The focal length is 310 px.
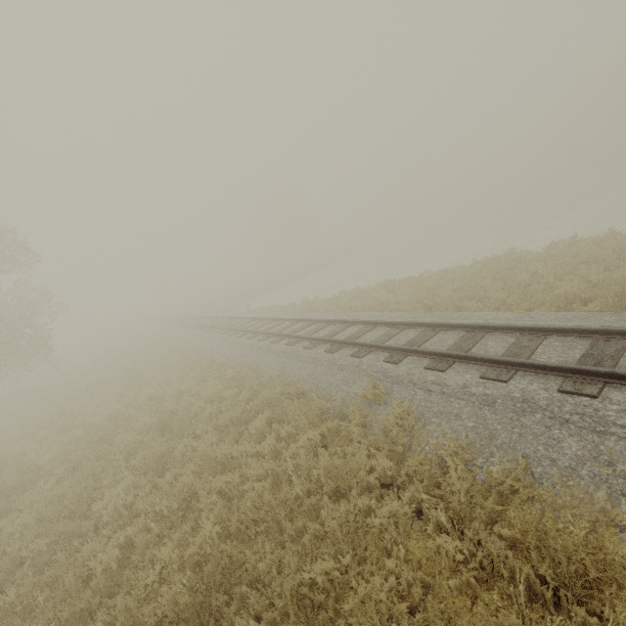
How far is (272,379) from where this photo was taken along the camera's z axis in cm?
1009

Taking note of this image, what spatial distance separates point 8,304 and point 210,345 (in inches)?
649

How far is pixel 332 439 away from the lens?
6.61 metres

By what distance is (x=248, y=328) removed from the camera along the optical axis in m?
17.1

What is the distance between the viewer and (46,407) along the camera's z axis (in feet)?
52.3

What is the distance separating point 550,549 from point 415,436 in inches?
98.0

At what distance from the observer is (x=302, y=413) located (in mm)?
7145

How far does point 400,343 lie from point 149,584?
23.2ft

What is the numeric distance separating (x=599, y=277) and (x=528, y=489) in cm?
892

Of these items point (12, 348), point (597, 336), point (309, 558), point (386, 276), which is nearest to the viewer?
point (309, 558)

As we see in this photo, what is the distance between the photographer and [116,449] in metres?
8.79

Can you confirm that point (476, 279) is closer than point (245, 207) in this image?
Yes

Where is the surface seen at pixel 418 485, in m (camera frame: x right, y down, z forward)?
(1.53, 2.51, 4.55)

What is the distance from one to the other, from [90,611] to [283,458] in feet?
11.6

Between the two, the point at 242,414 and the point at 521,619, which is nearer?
the point at 521,619

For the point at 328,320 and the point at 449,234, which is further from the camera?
the point at 449,234

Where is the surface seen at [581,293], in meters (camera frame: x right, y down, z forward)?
(7.71, -0.55, 8.99)

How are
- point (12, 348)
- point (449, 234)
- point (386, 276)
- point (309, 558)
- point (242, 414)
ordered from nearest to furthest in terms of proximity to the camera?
1. point (309, 558)
2. point (242, 414)
3. point (12, 348)
4. point (386, 276)
5. point (449, 234)

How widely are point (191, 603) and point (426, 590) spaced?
9.19 ft

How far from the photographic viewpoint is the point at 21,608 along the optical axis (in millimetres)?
4766

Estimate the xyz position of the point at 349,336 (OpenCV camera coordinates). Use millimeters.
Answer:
(1217, 795, 10383)
